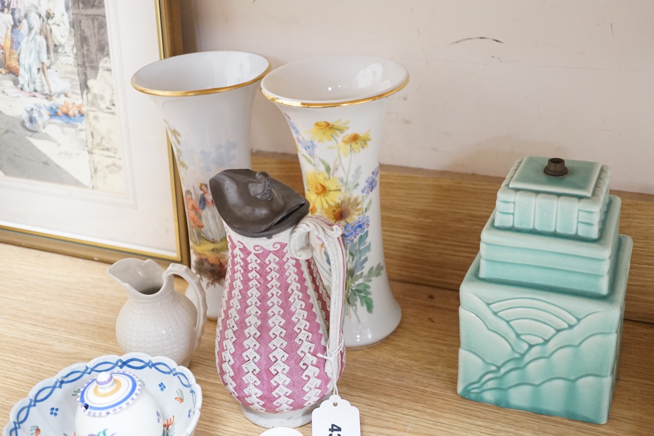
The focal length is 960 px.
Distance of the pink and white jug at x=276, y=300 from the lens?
76.3 centimeters from the camera.
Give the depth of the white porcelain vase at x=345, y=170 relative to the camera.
I'd say 82.0 centimeters.
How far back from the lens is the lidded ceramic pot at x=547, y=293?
76.1 centimeters from the camera.
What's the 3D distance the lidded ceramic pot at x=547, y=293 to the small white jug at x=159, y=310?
It's about 33.2 centimeters.
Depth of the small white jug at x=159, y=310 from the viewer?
Close to 84.0 centimeters.
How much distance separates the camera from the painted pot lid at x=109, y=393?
About 72.3 centimeters from the camera.
